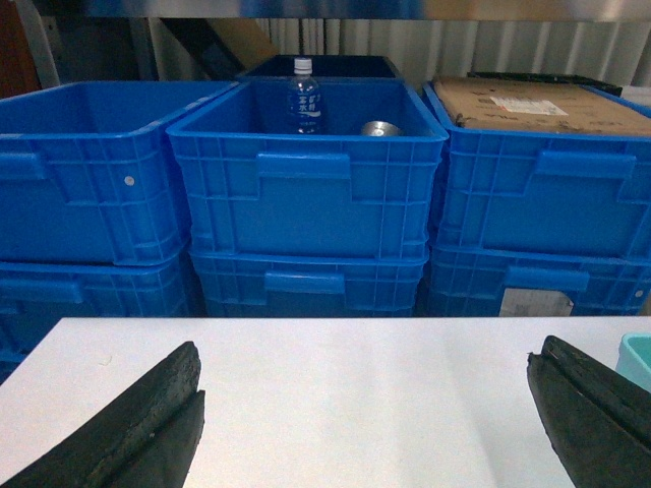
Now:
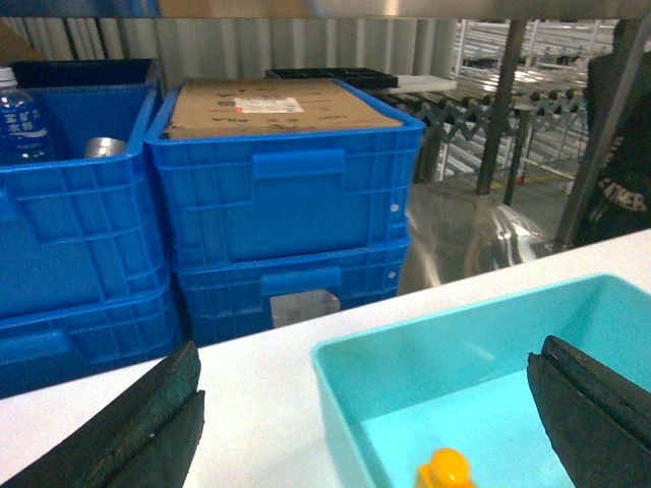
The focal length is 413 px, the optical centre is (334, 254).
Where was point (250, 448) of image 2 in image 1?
[519, 416]
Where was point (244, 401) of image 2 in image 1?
[503, 374]
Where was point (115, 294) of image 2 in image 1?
[389, 254]
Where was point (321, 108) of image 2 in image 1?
[586, 113]
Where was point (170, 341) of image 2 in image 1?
[412, 306]
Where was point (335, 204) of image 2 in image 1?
[602, 209]
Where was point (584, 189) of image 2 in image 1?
out of view
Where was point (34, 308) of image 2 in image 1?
[326, 254]
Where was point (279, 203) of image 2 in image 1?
[547, 200]
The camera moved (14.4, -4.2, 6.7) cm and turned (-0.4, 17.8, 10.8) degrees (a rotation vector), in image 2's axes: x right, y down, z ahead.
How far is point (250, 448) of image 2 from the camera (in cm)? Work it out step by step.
In image 1: (519, 416)
Lens distortion: small
Without the rotation = (519, 416) rotated by (0.4, -17.8, -10.8) degrees = (404, 376)
Shift in x = 404 - 250 = 154 px
Pixels from centre = 404 - 334 = 70 px
Depth = (focal length * move right - pixels from centre * move ahead) / shift = (413 * 14.4 - 70 * 6.7) / 154 = (5947.2 - 469) / 154 = 5478.2 / 154 = 35.6 cm
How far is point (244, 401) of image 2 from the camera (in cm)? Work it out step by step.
In image 1: (503, 374)
Lens distortion: small
Without the rotation = (503, 374) rotated by (0.4, -17.8, -10.8) degrees = (384, 342)
Shift in x = 384 - 244 = 140 px
Pixels from centre = 384 - 334 = 50 px
Depth = (focal length * move right - pixels from centre * move ahead) / shift = (413 * 14.4 - 50 * 6.7) / 140 = (5947.2 - 335) / 140 = 5612.2 / 140 = 40.1 cm
